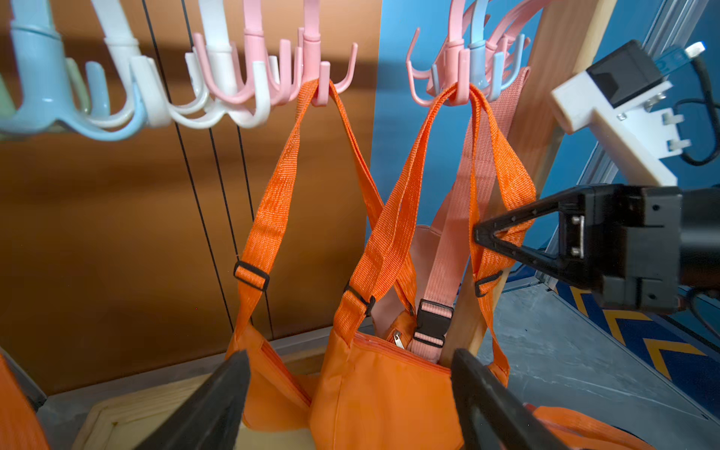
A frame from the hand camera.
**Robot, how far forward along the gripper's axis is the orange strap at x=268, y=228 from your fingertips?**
Around 11 cm

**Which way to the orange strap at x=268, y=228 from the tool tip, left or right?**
Left

